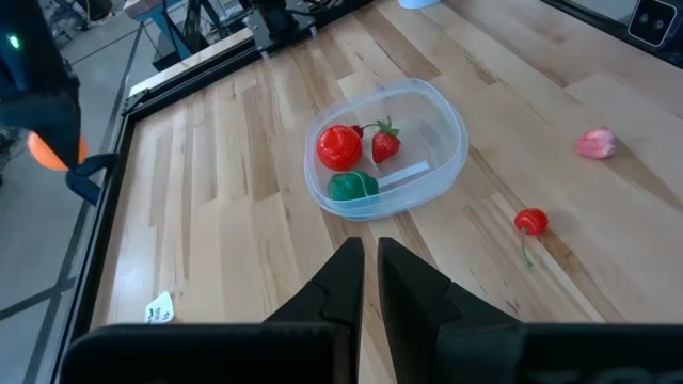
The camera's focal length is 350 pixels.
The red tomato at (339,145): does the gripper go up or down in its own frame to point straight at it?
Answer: Move the gripper down.
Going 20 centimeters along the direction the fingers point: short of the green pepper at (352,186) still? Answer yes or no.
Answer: yes
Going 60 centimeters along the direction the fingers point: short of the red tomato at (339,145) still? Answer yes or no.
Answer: no
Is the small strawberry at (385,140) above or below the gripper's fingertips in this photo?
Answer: The small strawberry at (385,140) appears above the gripper's fingertips in the photo.
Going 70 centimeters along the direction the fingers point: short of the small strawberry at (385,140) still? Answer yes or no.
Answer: no
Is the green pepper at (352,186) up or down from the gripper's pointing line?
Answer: Shift down.
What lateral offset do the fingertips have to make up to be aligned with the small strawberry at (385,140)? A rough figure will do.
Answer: Probably 4 centimeters right.
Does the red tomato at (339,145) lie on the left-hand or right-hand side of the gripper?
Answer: For the red tomato at (339,145), it's left.
